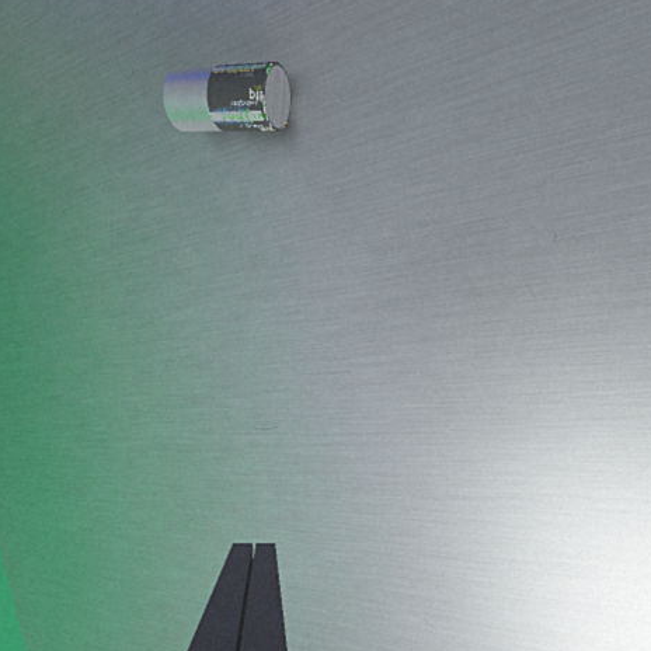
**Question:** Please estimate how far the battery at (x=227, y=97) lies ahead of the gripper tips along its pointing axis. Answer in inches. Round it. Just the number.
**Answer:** 4

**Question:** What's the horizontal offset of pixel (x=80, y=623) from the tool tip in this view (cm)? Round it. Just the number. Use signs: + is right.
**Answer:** -15

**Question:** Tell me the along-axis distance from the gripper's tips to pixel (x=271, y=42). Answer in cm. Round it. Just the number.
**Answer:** 13

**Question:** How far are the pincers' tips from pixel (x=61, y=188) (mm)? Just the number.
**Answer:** 243

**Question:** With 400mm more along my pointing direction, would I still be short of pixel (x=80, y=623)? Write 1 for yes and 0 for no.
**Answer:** 0

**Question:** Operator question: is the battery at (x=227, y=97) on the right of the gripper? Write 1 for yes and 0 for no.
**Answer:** 0

